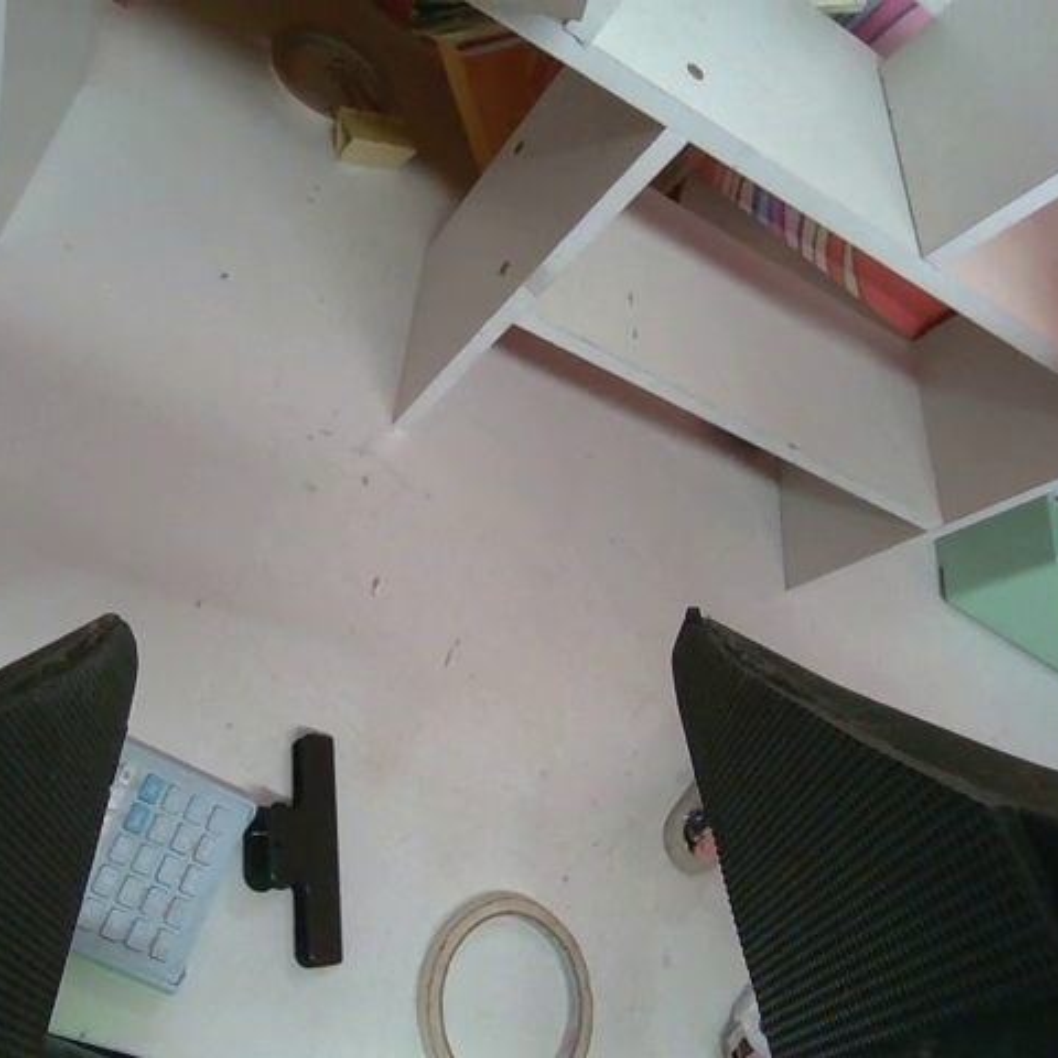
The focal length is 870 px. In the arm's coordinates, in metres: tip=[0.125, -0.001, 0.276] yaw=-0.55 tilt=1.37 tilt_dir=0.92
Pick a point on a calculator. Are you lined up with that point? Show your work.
Calculator: pixel (175, 821)
Spot straight below the gripper: (117, 831)
Offset right in the image: about 0.020 m
Offset up in the image: about 0.003 m
Image right, in the arm's axes = (cos(yaw), sin(yaw)) = (cos(-0.55), sin(-0.55)) = (0.853, -0.523)
Image up, in the arm's axes = (-sin(yaw), cos(yaw)) = (0.523, 0.853)
Move = offset right * image right + offset up * image up = 0.020 * (0.853, -0.523) + 0.003 * (0.523, 0.853) = (0.019, -0.008) m
New position = tip + move = (0.125, -0.001) + (0.019, -0.008) = (0.144, -0.009) m
Length of the move = sqrt(0.019^2 + (-0.008)^2) = 0.021 m
Lined up (within 0.02 m)? 0.021 >= 0.02, so no
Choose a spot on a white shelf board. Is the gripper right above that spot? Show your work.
White shelf board: pixel (673, 307)
Spot straight below the gripper: (117, 831)
Offset right in the image: about 0.238 m
Offset up in the image: about 0.276 m
Image right, in the arm's axes = (cos(yaw), sin(yaw)) = (cos(-0.55), sin(-0.55)) = (0.853, -0.523)
Image up, in the arm's axes = (-sin(yaw), cos(yaw)) = (0.523, 0.853)
Move = offset right * image right + offset up * image up = 0.238 * (0.853, -0.523) + 0.276 * (0.523, 0.853) = (0.347, 0.111) m
New position = tip + move = (0.125, -0.001) + (0.347, 0.111) = (0.472, 0.110) m
Length of the move = sqrt(0.347^2 + 0.111^2) = 0.364 m
Lined up (within 0.02 m)? 0.364 >= 0.02, so no
